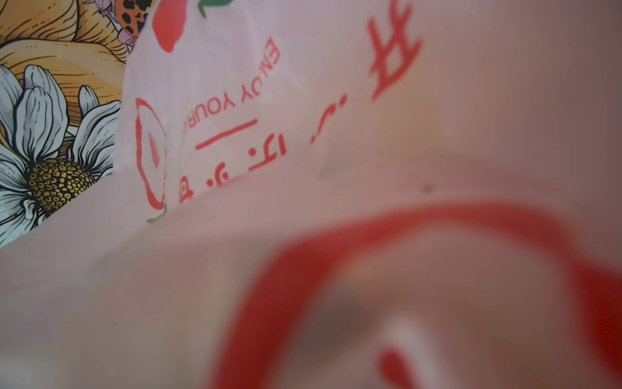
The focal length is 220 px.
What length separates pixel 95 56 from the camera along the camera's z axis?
1.080ft

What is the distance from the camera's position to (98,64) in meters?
0.34

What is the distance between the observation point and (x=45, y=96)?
12.12 inches

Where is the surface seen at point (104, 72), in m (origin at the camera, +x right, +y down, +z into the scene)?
(-0.313, -0.197, 0.342)

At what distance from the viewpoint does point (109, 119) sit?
36.5 cm

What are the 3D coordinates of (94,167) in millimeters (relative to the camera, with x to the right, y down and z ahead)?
(-360, -63, 373)

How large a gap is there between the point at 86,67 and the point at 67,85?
36 mm

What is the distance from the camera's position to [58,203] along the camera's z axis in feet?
1.17

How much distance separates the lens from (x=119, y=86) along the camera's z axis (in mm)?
361

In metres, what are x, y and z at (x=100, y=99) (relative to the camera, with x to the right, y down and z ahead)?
(-0.326, -0.162, 0.349)

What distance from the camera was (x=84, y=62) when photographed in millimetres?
323

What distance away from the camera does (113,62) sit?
34.6 centimetres

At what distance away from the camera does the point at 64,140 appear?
33.6 cm
